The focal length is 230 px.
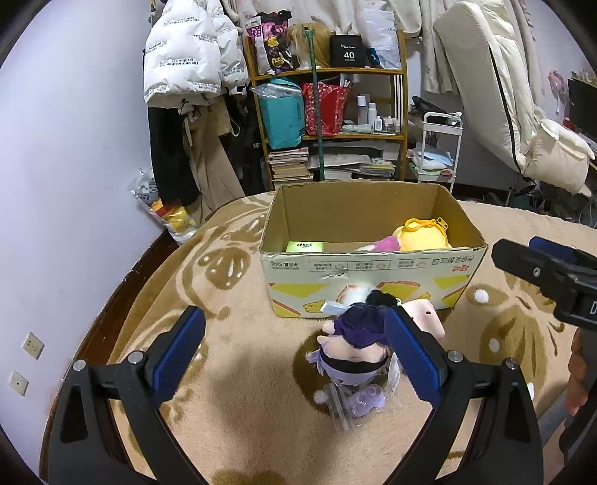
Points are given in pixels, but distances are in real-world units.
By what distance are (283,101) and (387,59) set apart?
51.2cm

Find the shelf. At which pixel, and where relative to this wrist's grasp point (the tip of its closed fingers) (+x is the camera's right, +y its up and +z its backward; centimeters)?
(328, 70), offset (14.4, 77.4, -64.3)

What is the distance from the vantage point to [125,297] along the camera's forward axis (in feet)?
2.86

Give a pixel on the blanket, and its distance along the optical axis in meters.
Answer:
(231, 418), 0.185 meters

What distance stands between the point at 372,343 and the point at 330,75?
1048mm

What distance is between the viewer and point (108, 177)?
2.432 ft

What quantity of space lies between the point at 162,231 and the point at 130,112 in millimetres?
683

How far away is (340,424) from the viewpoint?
174mm

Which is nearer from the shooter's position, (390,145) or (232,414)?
(232,414)

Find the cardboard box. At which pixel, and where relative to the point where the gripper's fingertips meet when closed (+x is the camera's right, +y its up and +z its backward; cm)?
[373, 276], offset (7.6, 0.3, -8.2)

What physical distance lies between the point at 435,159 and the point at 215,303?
1019 millimetres

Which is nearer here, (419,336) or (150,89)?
(419,336)

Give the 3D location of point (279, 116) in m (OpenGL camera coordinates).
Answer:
(-0.067, 0.543, -0.878)

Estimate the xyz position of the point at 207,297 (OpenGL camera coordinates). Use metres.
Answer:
(-0.135, -0.083, -0.329)

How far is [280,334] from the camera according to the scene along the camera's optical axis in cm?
26.3

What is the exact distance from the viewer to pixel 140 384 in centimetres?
5.1

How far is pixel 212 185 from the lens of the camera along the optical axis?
1.04 meters

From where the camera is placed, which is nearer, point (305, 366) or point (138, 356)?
point (138, 356)

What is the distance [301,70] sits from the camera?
0.79 meters

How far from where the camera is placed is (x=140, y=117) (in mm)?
831
